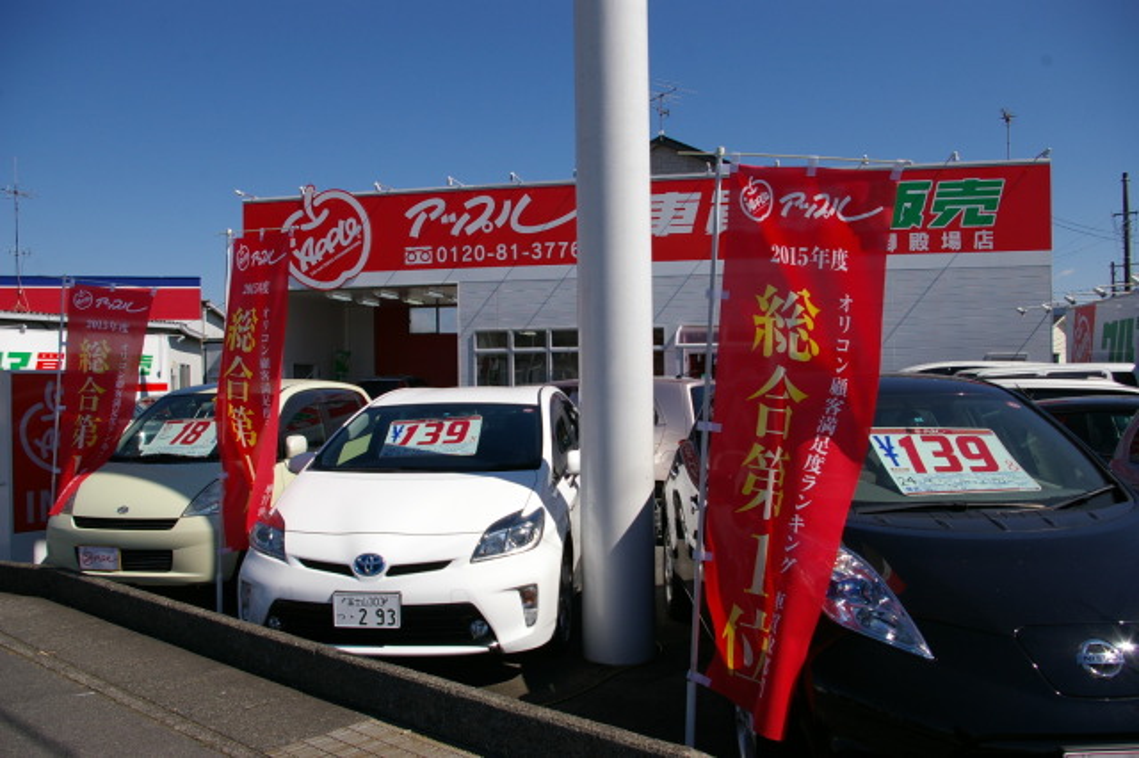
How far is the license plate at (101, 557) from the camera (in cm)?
665.0
